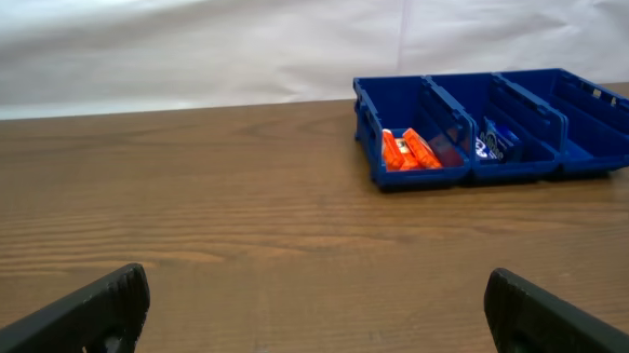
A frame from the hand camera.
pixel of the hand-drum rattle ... Not visible
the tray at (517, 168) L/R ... Right
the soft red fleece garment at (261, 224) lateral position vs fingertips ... No soft red fleece garment in view
